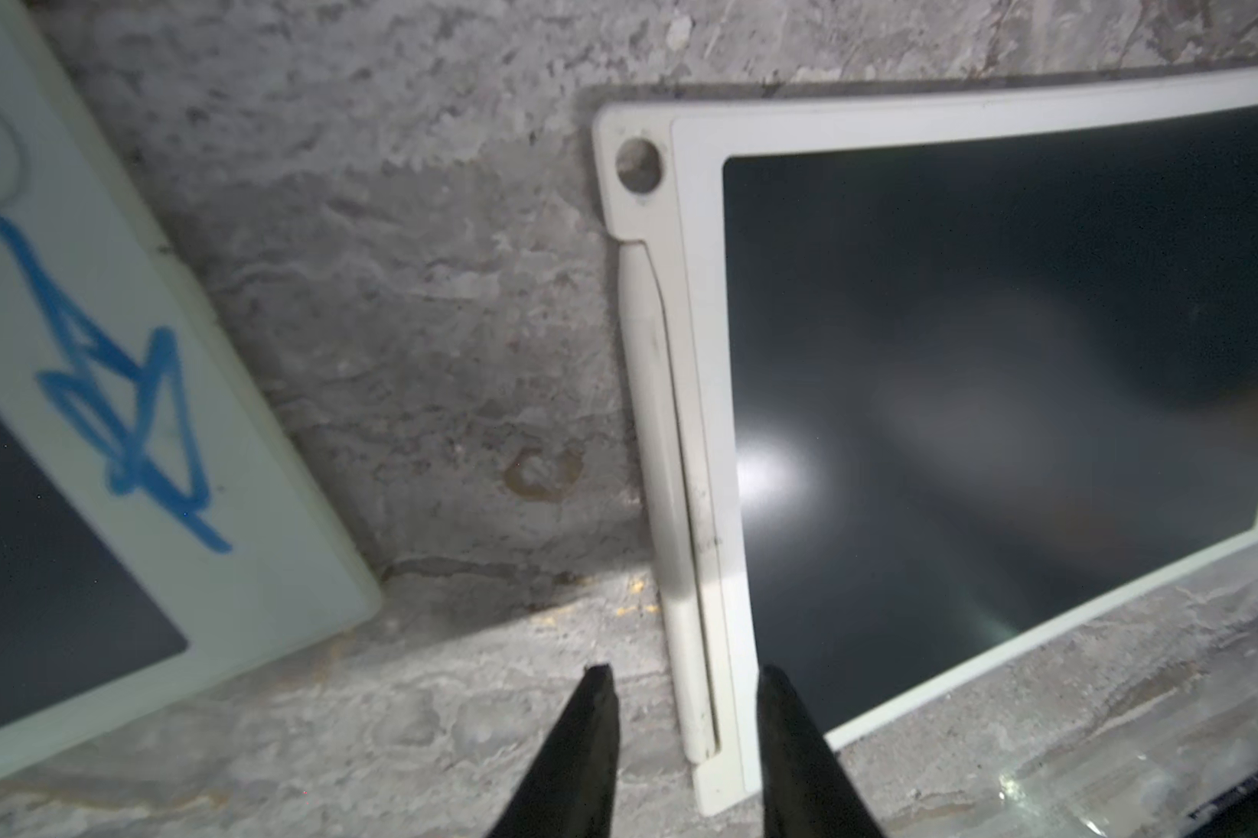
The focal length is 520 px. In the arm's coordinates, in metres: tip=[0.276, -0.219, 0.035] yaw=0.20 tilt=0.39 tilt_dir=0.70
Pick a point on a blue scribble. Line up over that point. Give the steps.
Blue scribble: pixel (122, 417)
Spot straight below the gripper: (651, 610)
Gap right in the picture ≈ -0.080 m
Gap up in the picture ≈ 0.053 m
Picture right, in the arm's axes = (cos(yaw), sin(yaw)) = (cos(0.20), sin(0.20)) = (0.980, 0.199)
Picture up, in the arm's axes = (-sin(yaw), cos(yaw)) = (-0.199, 0.980)
Move = gap right × picture right + gap up × picture up = -0.080 × (0.980, 0.199) + 0.053 × (-0.199, 0.980) = (-0.089, 0.036) m
New position = tip + move = (0.276, -0.219) + (-0.089, 0.036) = (0.187, -0.183) m
Length of the move = √((-0.089)² + 0.036²) = 0.096 m
Already lined up (within 0.02 m)? 0.096 ≥ 0.02, so no
